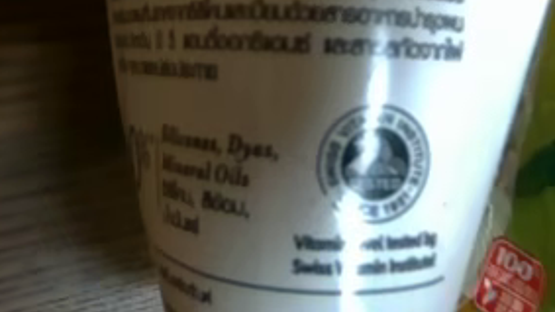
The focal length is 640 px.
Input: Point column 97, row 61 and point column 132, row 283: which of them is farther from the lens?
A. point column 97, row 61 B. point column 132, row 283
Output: B. point column 132, row 283
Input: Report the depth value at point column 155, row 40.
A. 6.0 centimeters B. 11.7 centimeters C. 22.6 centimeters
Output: A. 6.0 centimeters
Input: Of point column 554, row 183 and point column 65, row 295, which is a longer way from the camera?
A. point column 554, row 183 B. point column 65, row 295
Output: B. point column 65, row 295
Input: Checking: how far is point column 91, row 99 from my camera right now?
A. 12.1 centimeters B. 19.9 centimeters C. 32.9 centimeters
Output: A. 12.1 centimeters
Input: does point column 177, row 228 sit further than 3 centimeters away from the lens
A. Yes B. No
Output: A. Yes
